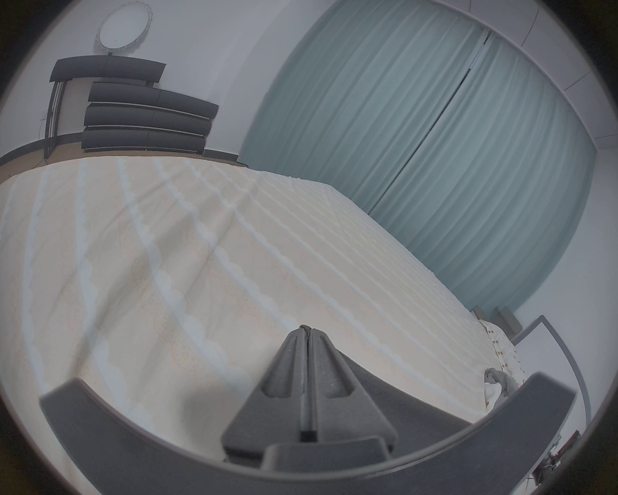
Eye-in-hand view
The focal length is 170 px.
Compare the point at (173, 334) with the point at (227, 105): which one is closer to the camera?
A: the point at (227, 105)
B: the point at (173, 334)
B
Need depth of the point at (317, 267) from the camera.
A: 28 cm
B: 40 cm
A
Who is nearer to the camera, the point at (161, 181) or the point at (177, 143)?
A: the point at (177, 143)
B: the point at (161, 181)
B
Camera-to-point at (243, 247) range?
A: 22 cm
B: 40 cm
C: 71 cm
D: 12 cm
A
